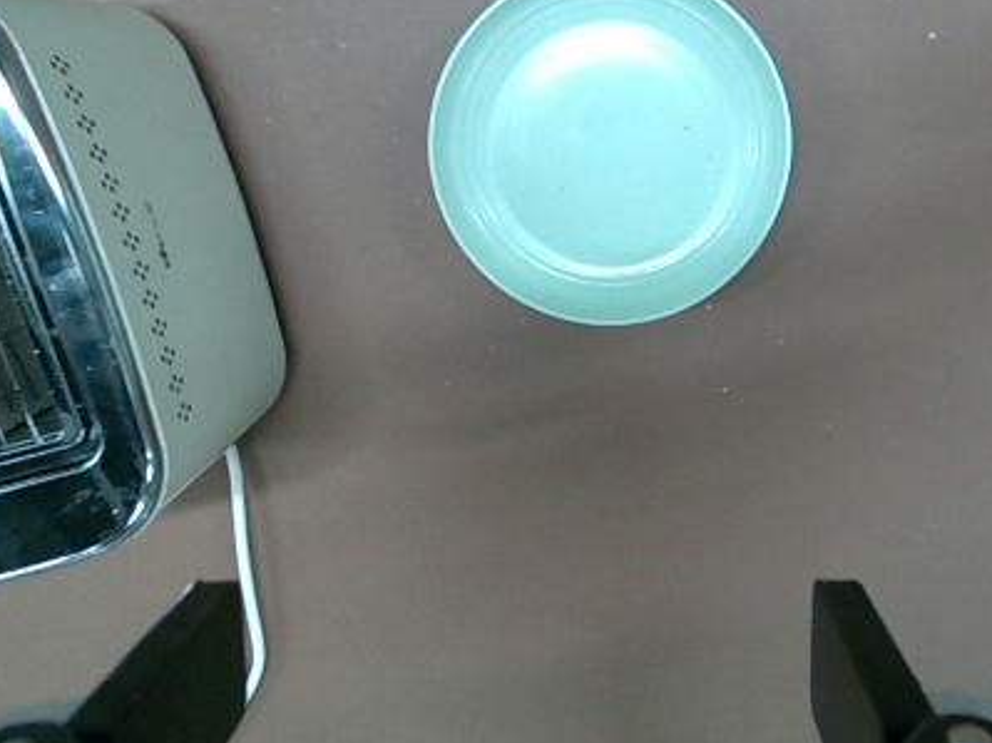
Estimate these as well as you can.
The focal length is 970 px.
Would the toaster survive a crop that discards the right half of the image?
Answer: yes
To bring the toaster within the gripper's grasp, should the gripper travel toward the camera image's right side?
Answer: no
